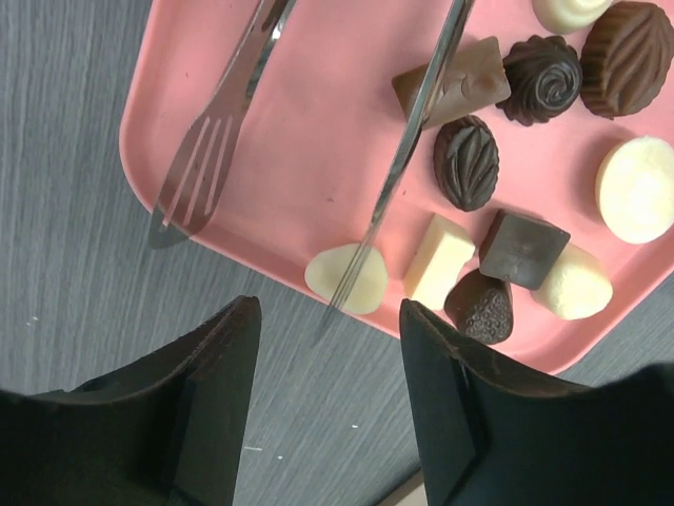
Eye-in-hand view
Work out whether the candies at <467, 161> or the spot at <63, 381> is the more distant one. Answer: The spot at <63, 381>.
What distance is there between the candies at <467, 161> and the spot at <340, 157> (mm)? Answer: Approximately 49 mm.
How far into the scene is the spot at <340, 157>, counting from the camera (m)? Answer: Approximately 0.166 m.
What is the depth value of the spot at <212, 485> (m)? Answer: Approximately 0.095 m.
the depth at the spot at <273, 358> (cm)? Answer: Approximately 22.0 cm.
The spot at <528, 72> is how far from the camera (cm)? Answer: Approximately 13.6 cm.
